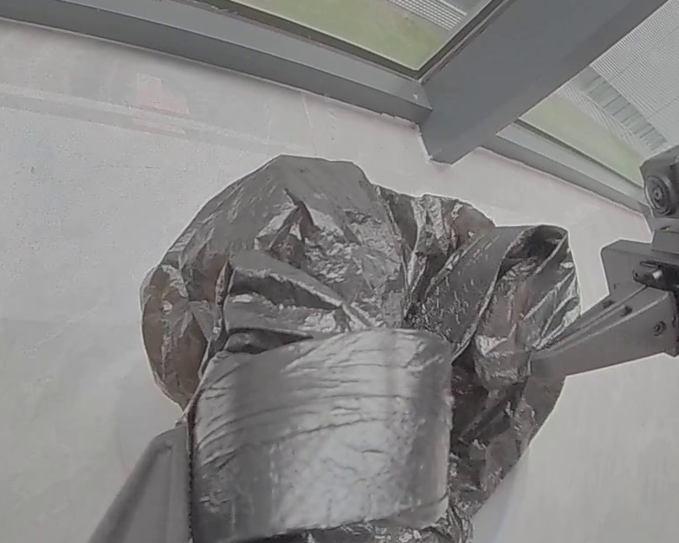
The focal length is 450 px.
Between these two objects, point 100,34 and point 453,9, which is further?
point 453,9

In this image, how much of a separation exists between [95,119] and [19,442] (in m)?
0.349

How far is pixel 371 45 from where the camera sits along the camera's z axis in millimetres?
698

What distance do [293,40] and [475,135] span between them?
33.2cm

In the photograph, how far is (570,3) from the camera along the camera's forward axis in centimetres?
56.2

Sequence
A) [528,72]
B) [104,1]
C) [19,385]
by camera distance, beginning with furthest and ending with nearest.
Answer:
[528,72] → [104,1] → [19,385]

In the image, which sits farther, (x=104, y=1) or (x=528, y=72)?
(x=528, y=72)

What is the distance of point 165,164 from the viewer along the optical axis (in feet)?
1.555

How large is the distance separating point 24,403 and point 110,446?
8.2cm

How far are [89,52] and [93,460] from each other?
465 millimetres

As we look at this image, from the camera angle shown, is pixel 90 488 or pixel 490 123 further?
pixel 490 123

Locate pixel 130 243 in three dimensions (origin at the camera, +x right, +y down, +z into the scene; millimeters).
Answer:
(-207, -24, 417)

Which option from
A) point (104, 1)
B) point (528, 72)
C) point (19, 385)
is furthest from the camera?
point (528, 72)

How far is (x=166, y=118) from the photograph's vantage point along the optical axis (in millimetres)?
493

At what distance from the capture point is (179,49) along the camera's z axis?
51.3cm

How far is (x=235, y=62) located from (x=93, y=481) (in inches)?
20.91

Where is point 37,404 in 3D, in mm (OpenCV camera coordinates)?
(-238, 121, 310)

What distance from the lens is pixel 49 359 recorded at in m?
0.329

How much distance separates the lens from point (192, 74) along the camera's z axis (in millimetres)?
539

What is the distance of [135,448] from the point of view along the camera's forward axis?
13.77 inches

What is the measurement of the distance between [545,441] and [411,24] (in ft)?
2.320

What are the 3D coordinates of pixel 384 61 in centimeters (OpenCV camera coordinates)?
(9.1, -34.9, 73.3)

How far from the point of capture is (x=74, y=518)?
30.0 cm
